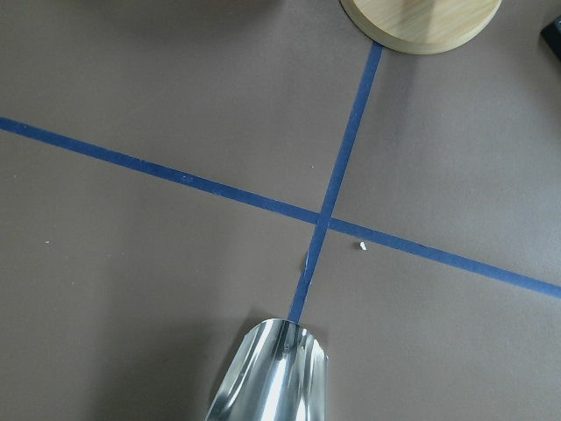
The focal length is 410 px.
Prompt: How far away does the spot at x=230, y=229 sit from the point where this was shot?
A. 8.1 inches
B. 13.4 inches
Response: B. 13.4 inches

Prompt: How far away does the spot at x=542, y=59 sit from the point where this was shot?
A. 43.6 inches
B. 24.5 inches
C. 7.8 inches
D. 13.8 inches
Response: D. 13.8 inches

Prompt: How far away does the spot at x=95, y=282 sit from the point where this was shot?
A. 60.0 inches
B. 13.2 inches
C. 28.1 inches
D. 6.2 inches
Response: B. 13.2 inches

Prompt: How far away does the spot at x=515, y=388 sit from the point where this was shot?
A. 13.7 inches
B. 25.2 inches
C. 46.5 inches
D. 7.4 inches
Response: A. 13.7 inches

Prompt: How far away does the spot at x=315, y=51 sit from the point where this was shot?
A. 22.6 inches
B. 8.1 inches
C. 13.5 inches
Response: C. 13.5 inches

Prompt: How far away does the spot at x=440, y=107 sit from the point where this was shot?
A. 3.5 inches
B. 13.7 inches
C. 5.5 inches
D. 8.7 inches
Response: B. 13.7 inches

